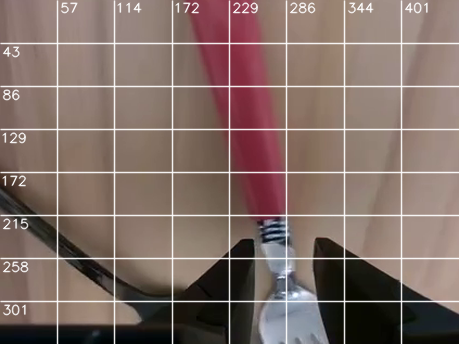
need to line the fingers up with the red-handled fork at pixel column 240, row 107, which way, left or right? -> left
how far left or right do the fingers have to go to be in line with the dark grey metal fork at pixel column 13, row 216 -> left by 8.4 cm
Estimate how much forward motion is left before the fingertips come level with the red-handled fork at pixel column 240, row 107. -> 0.8 cm
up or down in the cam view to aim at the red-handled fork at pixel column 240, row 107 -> up
